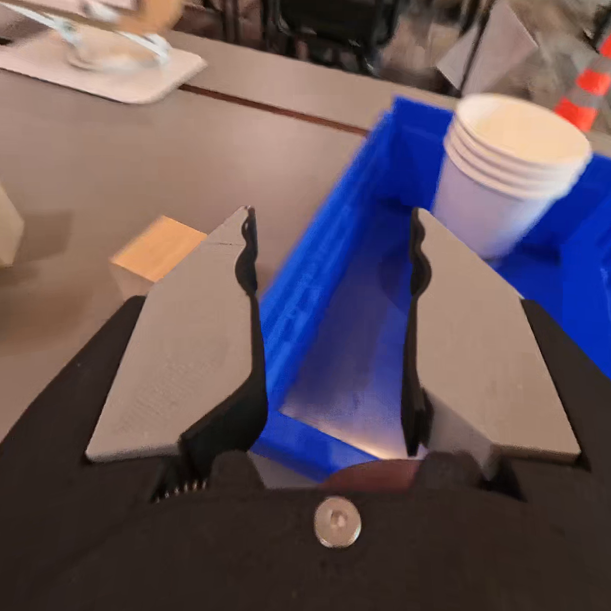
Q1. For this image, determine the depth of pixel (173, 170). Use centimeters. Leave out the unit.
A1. 39.9

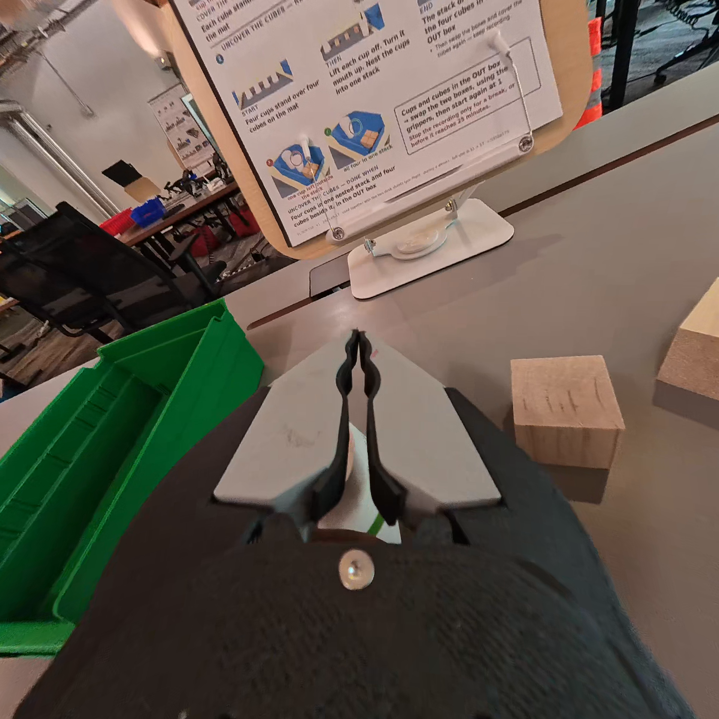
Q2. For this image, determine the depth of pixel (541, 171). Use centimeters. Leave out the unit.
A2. 46.3

